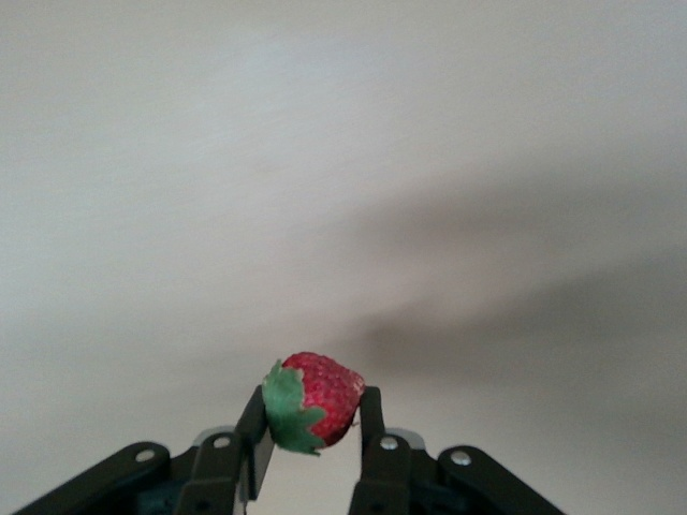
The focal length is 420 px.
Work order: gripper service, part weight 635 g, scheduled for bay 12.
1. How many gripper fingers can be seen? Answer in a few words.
Two fingers
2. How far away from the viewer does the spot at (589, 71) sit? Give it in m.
I'd estimate 0.179 meters.
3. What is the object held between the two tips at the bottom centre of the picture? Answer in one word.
Strawberry
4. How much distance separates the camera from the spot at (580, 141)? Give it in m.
0.185 meters or so.
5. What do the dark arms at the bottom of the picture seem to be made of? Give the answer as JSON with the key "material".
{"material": "plastic or metal"}
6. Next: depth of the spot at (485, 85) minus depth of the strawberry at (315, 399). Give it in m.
0.052 meters more distance.
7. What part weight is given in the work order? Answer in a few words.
635 g
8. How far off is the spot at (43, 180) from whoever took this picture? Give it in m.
0.221 meters, roughly.
